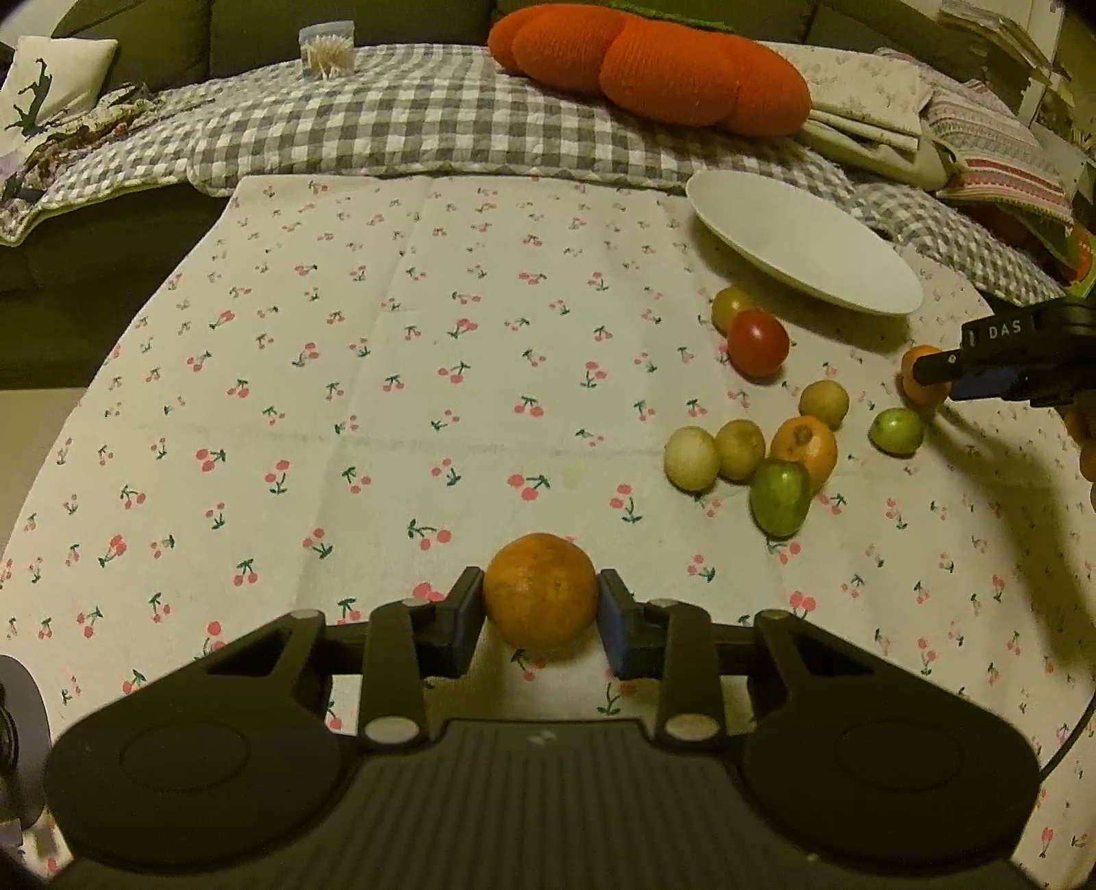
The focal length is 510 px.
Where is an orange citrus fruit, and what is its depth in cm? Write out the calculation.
Position in the image: (538, 582)
Edges: (540, 532), (540, 651)
Size in pixels = 651 - 532 = 119 px
True size ≈ 3.5 cm
Distance = focal length × true size / size in pixels = 510 × 3.5 / 119 = 15.0 cm
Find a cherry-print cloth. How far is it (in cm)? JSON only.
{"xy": [375, 381], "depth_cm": 24.2}
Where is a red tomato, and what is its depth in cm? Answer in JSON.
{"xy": [759, 344], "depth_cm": 25.9}
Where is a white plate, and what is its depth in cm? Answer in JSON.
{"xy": [786, 230], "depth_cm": 38.8}
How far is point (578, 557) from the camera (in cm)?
14.5
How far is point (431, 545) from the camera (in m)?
0.194
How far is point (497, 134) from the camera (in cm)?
38.1
